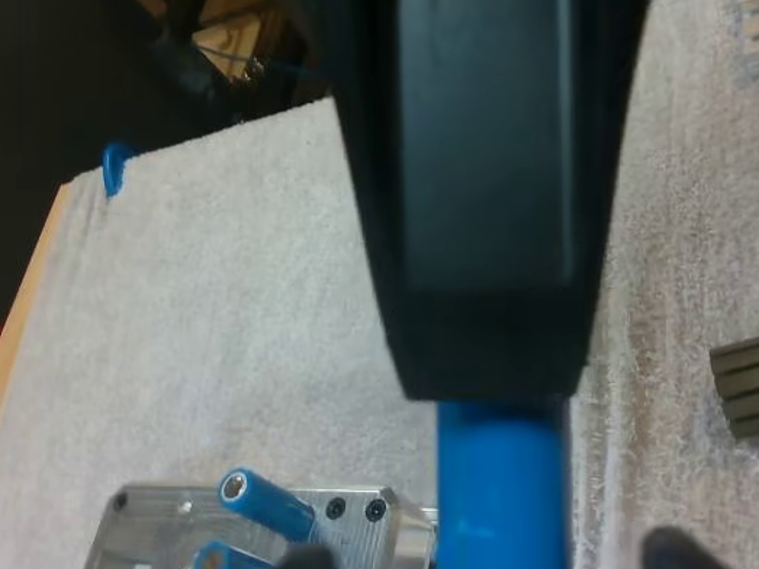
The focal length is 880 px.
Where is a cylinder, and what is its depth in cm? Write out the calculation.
Pixel: (504, 546)
Edges: (439, 530), (569, 530)
Size in pixels = 569 − 439 = 130 px
Real size ≈ 1.7 cm
Distance = focal length × real size / size in pixels = 880 × 1.7 / 130 = 11.5 cm
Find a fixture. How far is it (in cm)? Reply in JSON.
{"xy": [151, 531], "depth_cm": 45.2}
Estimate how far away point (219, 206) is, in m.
0.660
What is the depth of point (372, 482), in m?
0.473
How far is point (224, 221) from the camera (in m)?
0.648
